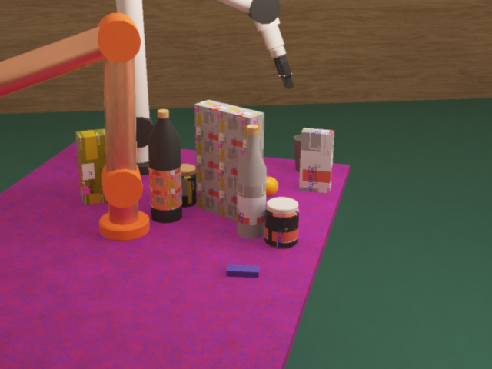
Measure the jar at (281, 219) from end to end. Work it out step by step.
Physical span ≈ 13.1 cm
Opposite edges: (281, 197), (281, 248)
Span in pixels = 248 − 197 = 51 px
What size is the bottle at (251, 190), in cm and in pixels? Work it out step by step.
Physical span ≈ 30.8 cm
Opposite edges: (251, 238), (252, 124)
Span in pixels = √((252 − 251)² + (238 − 124)²) = 114 px
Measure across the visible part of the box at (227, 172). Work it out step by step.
Physical span ≈ 31.9 cm
Opposite edges: (227, 217), (229, 104)
Span in pixels = √((229 − 227)² + (217 − 104)²) = 113 px
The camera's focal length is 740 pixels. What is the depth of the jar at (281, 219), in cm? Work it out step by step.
Depth = focal length × physical span ÷ span in pixels = 740 × 13.1 ÷ 51 = 190.1 cm
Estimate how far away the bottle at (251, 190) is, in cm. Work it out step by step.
Depth = focal length × physical span ÷ span in pixels = 740 × 30.8 ÷ 114 = 199.9 cm
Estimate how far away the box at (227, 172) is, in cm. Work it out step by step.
Depth = focal length × physical span ÷ span in pixels = 740 × 31.9 ÷ 113 = 208.9 cm
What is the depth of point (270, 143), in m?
4.89
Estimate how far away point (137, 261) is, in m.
1.84
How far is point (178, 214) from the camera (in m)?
2.06
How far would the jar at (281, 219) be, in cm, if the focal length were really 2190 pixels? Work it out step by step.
Depth = focal length × physical span ÷ span in pixels = 2190 × 13.1 ÷ 51 = 562.5 cm
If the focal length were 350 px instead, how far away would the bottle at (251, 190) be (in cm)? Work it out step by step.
Depth = focal length × physical span ÷ span in pixels = 350 × 30.8 ÷ 114 = 94.6 cm
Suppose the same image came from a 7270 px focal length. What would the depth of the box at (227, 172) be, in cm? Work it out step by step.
Depth = focal length × physical span ÷ span in pixels = 7270 × 31.9 ÷ 113 = 2052.3 cm
